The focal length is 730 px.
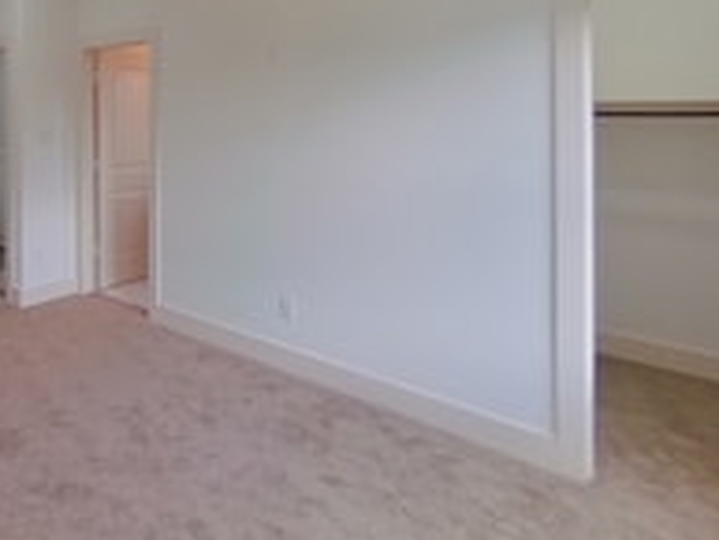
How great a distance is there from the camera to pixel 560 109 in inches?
125

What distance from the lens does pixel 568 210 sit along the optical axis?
128 inches

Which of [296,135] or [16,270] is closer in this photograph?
[296,135]

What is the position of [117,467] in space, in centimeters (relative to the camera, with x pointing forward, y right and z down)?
(295, -100, 77)

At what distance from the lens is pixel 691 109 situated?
14.9 ft

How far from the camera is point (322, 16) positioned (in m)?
3.69

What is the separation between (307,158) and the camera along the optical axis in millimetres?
3919

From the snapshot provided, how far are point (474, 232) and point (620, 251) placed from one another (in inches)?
67.9

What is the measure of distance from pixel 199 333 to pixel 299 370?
0.76 m

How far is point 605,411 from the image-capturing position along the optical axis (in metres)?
4.18

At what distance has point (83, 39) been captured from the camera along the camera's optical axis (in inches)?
190

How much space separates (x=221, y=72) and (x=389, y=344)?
5.66ft

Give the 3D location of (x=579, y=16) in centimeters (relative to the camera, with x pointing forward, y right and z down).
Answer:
(308, 76, -100)

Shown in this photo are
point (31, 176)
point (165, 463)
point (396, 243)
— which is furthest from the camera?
point (31, 176)

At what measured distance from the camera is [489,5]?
3.24m

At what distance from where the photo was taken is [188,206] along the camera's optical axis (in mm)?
4487

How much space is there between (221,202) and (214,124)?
468mm

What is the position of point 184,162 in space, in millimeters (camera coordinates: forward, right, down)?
(4422, -1113, -670)

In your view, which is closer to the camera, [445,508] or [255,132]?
[445,508]

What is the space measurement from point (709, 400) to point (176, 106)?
305 centimetres

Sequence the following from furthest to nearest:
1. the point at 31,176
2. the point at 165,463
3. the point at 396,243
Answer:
the point at 31,176
the point at 396,243
the point at 165,463

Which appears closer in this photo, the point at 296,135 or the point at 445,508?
the point at 445,508

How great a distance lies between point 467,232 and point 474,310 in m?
0.33
